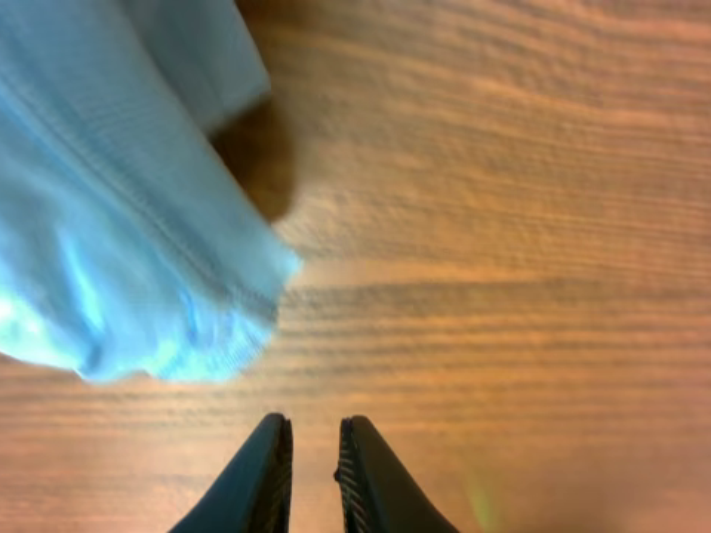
Q: What's the depth of the surface at (430,446) in this frame? Round it.
A: Approximately 20 cm.
Q: Going by depth from the camera, is the surface at (665,255) the nearer one relative to the surface at (341,218)? Return a boolean.
A: False
Q: quick q: the surface at (477,314) under 7 cm from the cam? Return a boolean.
A: False
Q: Is the surface at (328,461) in excess of 29 cm from the lens? Return a boolean.
A: False
Q: Could you estimate how far the surface at (338,107) is from the camera? Round it.
A: Approximately 11 cm.
Q: camera to the surface at (701,243) distance pls
Round it.
A: Approximately 16 cm.
Q: For the log: distance between the surface at (430,446) and the surface at (341,218)? Round it.
A: Approximately 11 cm.
